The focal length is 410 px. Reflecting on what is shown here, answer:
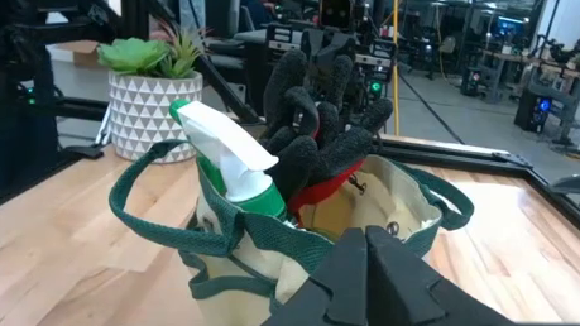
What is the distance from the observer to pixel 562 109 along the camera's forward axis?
4.832 meters

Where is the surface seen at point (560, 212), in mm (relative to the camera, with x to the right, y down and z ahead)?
(420, 77, 595)

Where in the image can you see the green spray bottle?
(234, 152)

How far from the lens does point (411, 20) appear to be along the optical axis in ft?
19.194

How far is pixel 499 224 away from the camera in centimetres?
53.9

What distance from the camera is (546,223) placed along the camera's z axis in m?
0.557

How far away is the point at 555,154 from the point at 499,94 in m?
2.198

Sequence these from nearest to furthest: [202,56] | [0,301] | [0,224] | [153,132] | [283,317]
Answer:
[283,317]
[0,301]
[0,224]
[153,132]
[202,56]

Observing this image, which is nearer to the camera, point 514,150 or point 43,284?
point 43,284

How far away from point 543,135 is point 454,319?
5737 millimetres

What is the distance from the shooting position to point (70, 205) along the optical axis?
485 millimetres

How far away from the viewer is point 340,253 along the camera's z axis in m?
0.084

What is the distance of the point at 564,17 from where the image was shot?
15.808 ft

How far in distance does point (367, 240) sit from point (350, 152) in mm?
172

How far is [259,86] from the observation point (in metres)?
1.242

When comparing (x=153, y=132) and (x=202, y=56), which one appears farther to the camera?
(x=202, y=56)

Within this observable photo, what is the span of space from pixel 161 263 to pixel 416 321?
36.9cm

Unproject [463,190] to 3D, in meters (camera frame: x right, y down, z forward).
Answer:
(0.285, 0.044, 0.647)
